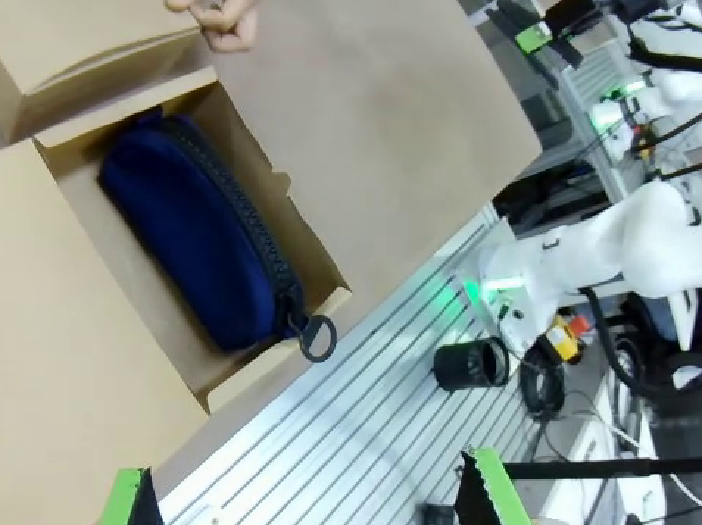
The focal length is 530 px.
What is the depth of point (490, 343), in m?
0.815
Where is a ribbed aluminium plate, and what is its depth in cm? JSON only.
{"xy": [342, 461], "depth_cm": 73.4}
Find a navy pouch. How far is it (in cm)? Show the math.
Location: (165, 178)
Endpoints: (129, 128), (281, 338)
Size in pixels = √((281 − 129)² + (338 − 128)²) = 259 px
Actual size ≈ 22.0 cm
Distance from the camera = focal length × actual size ÷ size in pixels = 530 × 22.0 ÷ 259 = 45.0 cm
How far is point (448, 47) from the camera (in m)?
0.808
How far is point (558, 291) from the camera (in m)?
0.881
